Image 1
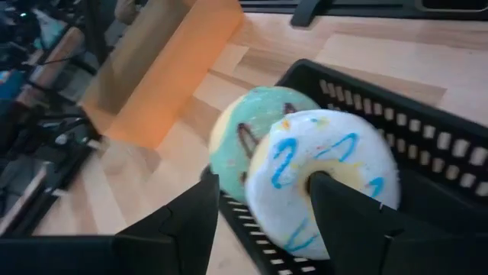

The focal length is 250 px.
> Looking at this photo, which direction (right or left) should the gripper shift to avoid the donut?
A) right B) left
B) left
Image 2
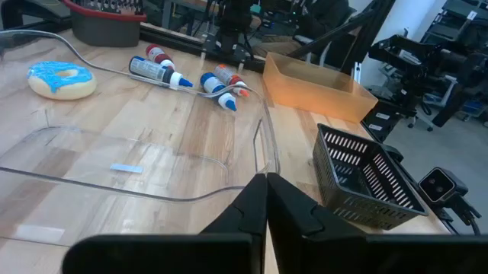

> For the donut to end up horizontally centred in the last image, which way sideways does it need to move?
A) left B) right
B) right
